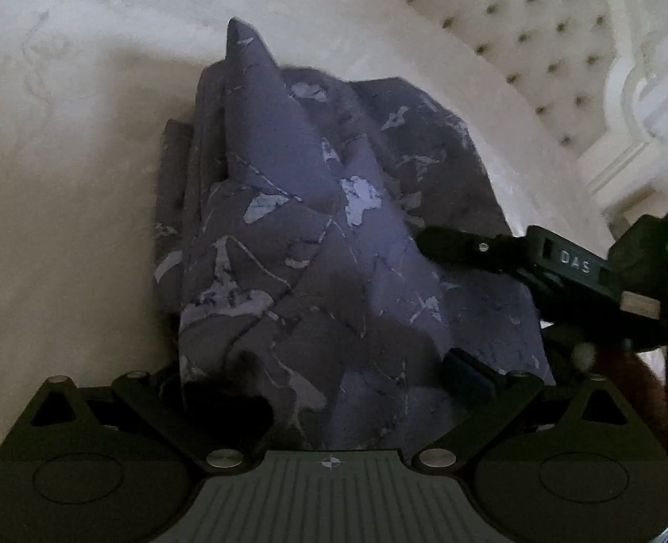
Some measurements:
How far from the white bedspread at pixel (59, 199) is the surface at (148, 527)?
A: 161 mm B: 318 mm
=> A
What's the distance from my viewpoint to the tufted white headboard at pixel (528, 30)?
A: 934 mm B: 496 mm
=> A
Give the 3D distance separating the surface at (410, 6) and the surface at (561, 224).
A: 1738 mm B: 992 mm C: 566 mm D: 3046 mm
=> B
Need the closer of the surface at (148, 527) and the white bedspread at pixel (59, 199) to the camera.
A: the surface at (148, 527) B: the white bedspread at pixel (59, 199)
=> A
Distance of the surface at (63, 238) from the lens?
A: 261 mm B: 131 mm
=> B
